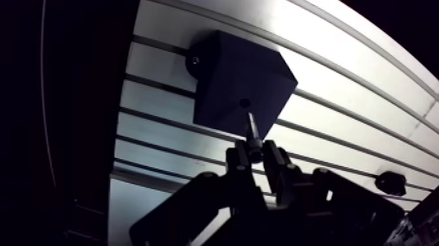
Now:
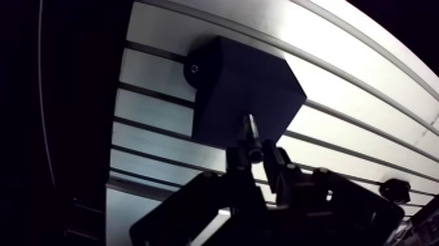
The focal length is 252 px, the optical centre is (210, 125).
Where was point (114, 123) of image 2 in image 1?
[120, 113]
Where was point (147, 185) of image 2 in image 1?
[150, 175]
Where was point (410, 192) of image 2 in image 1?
[407, 185]
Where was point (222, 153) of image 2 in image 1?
[222, 143]
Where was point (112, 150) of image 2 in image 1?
[117, 140]
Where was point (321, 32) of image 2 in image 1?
[312, 27]
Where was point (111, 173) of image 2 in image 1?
[115, 163]
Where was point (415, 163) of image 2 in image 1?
[410, 156]
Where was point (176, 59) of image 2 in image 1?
[179, 52]
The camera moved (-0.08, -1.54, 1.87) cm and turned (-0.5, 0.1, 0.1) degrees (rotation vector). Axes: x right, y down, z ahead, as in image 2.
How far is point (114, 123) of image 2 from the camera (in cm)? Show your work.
Match in image 1: (120, 113)
Lens distortion: too large to triangulate
Depth ≈ 29.7 cm
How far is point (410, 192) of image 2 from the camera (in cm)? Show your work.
Match in image 1: (407, 185)
Lens distortion: too large to triangulate
Depth ≈ 43.5 cm
